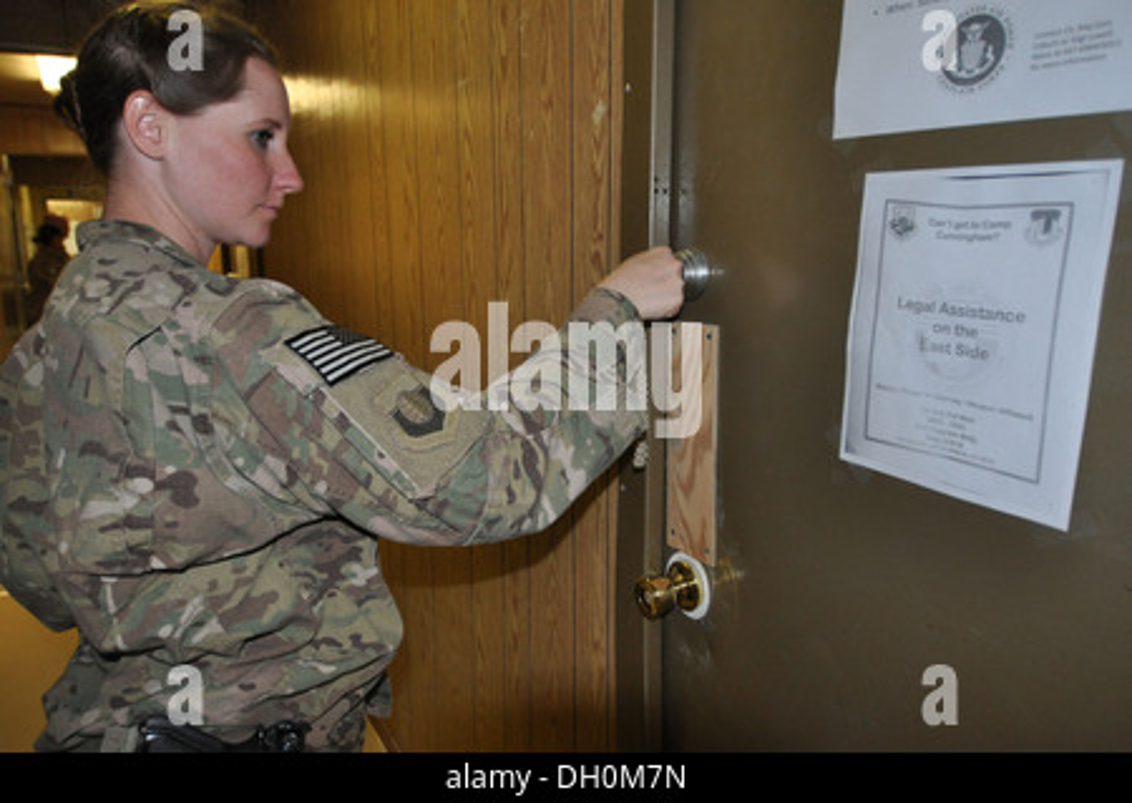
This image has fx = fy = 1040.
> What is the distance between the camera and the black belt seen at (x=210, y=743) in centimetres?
around 105.7cm
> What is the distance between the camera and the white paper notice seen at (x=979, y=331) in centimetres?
around 83.1cm
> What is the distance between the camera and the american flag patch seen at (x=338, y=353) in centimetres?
around 95.1cm
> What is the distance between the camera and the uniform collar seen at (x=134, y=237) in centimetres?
around 103.6cm
